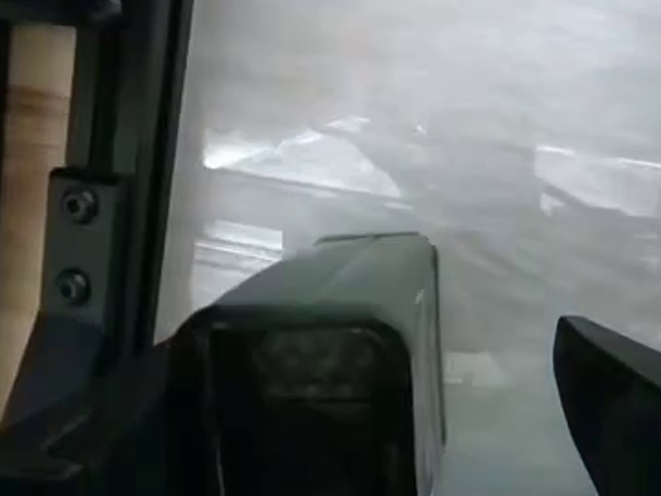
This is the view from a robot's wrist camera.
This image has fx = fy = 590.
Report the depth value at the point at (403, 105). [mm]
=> 142 mm.
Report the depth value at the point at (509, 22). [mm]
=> 134 mm.
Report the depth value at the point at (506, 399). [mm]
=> 146 mm.
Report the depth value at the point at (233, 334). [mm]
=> 77 mm.
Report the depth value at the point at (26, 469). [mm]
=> 57 mm.
